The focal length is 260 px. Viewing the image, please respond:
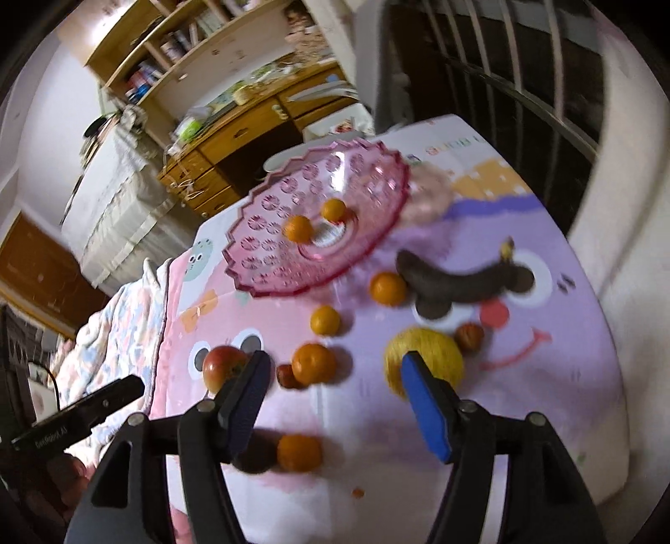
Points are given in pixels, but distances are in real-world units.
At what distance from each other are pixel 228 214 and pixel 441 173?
46.3 cm

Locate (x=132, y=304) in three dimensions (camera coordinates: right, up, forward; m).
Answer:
(-0.925, -0.073, 0.897)

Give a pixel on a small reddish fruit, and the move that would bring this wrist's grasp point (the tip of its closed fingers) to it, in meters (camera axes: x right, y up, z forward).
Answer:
(286,375), offset (-0.055, -0.058, 0.136)

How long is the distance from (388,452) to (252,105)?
1282mm

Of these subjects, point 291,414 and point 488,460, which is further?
point 291,414

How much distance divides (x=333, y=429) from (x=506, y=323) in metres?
0.209

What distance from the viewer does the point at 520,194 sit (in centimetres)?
26.3

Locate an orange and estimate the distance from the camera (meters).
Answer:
[388, 288], 0.253 meters

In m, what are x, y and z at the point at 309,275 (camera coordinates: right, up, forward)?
(-0.034, 0.017, 0.322)

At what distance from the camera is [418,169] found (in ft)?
1.176

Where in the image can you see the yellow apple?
(425, 361)

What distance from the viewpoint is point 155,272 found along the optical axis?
90.2 cm

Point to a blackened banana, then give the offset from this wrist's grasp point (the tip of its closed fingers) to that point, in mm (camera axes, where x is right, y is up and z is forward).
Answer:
(457, 280), offset (117, 44, 102)

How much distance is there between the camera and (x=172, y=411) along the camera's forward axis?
0.354 metres

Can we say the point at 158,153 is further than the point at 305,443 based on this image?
Yes

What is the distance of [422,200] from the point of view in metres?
0.328

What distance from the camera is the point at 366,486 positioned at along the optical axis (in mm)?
199

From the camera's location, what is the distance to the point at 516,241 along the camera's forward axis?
0.243 metres

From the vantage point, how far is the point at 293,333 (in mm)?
319

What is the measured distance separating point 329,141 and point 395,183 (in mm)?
291

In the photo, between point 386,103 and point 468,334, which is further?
point 386,103
